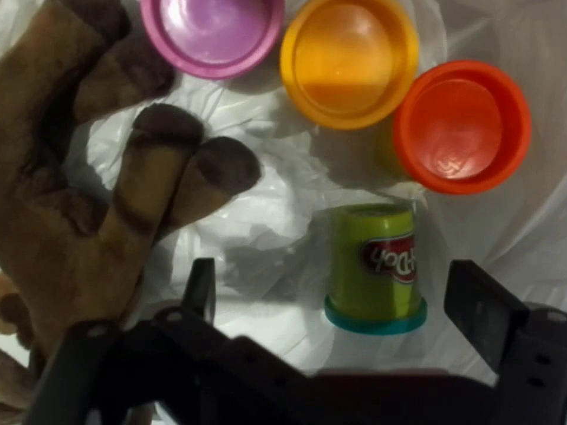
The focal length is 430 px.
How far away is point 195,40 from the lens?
0.516 feet

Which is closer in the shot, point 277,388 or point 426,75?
point 277,388

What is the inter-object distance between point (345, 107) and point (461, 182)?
5.3 cm

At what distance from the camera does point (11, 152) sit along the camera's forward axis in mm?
161

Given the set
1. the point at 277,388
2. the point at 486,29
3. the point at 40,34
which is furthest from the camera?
the point at 486,29

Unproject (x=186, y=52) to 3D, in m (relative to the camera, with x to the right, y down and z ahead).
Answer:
(-0.036, -0.059, 0.158)

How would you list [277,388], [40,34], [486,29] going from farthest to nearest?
[486,29]
[40,34]
[277,388]

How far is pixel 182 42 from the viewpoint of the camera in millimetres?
157

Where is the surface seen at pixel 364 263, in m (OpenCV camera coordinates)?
(0.037, 0.024, 0.203)

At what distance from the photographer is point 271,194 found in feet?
0.74

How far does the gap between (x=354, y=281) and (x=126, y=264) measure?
104 millimetres

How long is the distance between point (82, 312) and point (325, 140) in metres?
0.14

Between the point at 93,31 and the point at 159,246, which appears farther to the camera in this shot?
the point at 159,246

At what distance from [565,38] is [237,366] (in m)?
0.18

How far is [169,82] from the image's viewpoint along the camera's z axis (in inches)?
7.77

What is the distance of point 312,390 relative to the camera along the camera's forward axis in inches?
3.19

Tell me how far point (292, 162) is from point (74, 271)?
0.378 feet

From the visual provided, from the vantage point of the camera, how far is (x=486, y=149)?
0.18 meters

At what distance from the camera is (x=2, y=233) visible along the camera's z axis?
0.17 metres

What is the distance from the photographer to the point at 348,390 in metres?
0.09

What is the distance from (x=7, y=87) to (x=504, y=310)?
187 mm

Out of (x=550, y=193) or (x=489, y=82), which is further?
(x=550, y=193)

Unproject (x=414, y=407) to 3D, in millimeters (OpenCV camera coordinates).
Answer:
(26, 39, 88)
